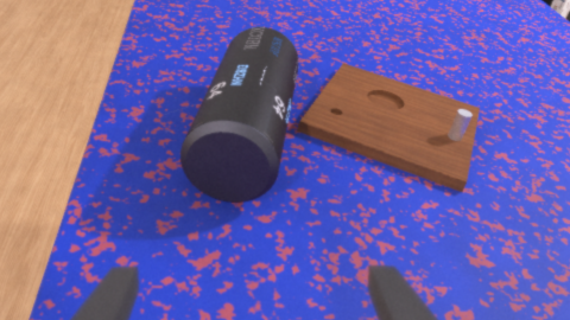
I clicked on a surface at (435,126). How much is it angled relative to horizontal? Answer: 0°.
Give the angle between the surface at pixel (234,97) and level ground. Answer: 11°.
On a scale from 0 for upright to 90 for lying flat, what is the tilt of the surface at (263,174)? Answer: 0°.
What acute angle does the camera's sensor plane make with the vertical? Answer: 36°.
